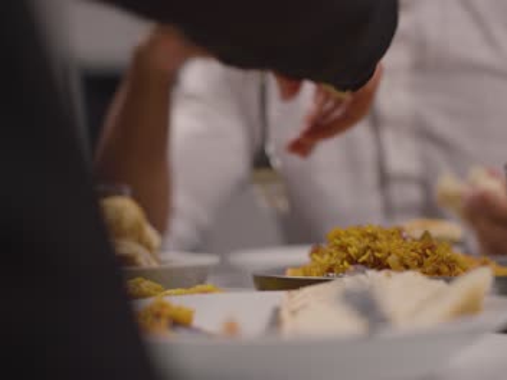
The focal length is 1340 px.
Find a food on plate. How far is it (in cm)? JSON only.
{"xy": [389, 254], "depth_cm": 95.8}
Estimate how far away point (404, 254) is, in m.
0.957
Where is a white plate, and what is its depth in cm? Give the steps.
Position in the image: (176, 269)
Opposite edges: (124, 275), (219, 261)
Size in the image = √((219 - 124)² + (275 - 261)²) = 96 px
Real size ≈ 7.7 cm
Depth = focal length · real size / size in the image = 1340 · 7.7 / 96 = 107.5 cm
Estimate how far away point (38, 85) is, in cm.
57.8
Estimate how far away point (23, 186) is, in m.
0.573
